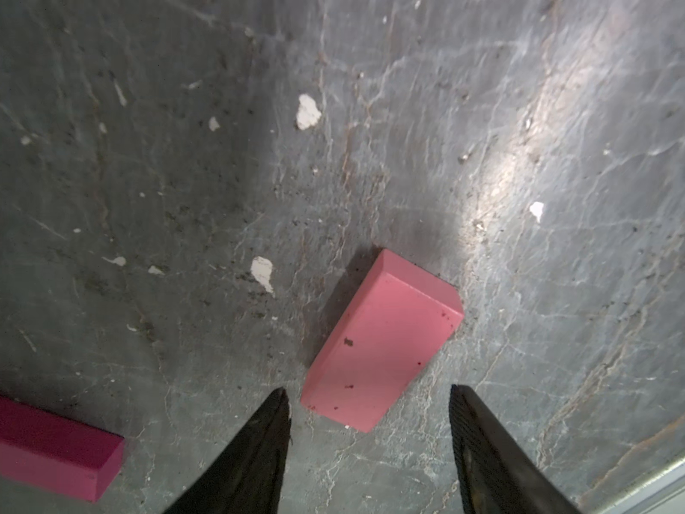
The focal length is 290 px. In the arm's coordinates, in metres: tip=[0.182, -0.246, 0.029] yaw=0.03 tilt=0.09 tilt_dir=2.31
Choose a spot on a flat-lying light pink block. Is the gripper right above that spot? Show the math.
Flat-lying light pink block: pixel (401, 316)
Where the gripper would land: (372, 396)
Offset right in the picture: about 0.009 m
Offset up in the picture: about 0.033 m
Picture right, in the arm's axes = (cos(yaw), sin(yaw)) = (cos(0.03), sin(0.03)) = (1.000, 0.030)
Picture up, in the arm's axes = (-sin(yaw), cos(yaw)) = (-0.030, 1.000)
Move = offset right * picture right + offset up * picture up = 0.009 * (1.000, 0.030) + 0.033 * (-0.030, 1.000) = (0.008, 0.033) m
Goal = tip + move = (0.182, -0.246) + (0.008, 0.033) = (0.190, -0.213) m
Length of the move = sqrt(0.008^2 + 0.033^2) = 0.034 m
Lined up (within 0.02 m)? 0.034 >= 0.02, so no
